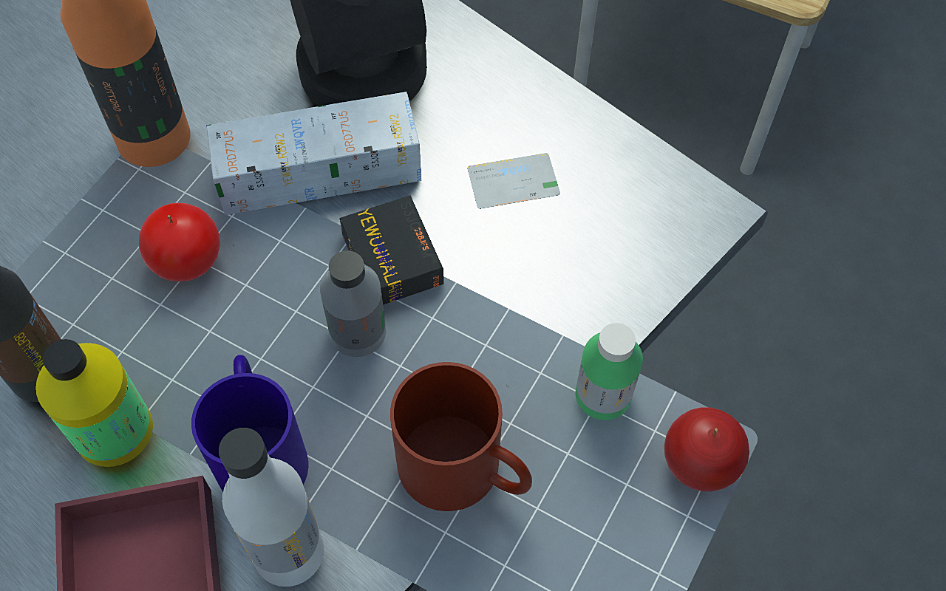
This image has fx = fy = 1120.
Under 70 cm from the camera, the surface at (15,267)? Answer yes or no.
Answer: No
Would the bottle seen at (609,372) be farther from the viewpoint than the card seen at (513,180)? Answer yes or no.
Answer: No
Say the depth of the surface at (802,7). Answer in centimetres. Number only.
Answer: 190.7
Checking: how far is the surface at (304,158) from my camera right now (centimetres)? Number only.
Answer: 107.6
Is the gap between the camera and the surface at (420,445) smaller than 50 cm? Answer yes or no.
Answer: No
Of the surface at (627,98) and the mug seen at (451,431), which is a longer way from the camera?
Answer: surface at (627,98)
How far does the box seen at (314,153) lie from the point of view of this shot (centimetres)? Number only.
Answer: 107.9
